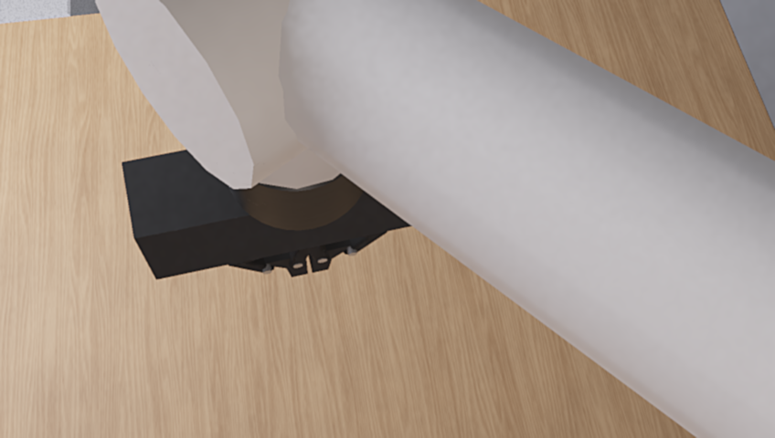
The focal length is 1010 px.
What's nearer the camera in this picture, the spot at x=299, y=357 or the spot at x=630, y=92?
the spot at x=630, y=92

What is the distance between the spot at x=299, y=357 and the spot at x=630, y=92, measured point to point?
~0.689 metres

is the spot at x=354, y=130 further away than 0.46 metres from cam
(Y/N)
N

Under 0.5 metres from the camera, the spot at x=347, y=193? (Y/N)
Y

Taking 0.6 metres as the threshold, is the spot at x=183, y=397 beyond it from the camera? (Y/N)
Y

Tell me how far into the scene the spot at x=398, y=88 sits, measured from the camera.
~0.244 metres

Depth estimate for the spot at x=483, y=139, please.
~0.229 metres

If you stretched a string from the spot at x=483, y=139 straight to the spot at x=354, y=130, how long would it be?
~0.039 metres

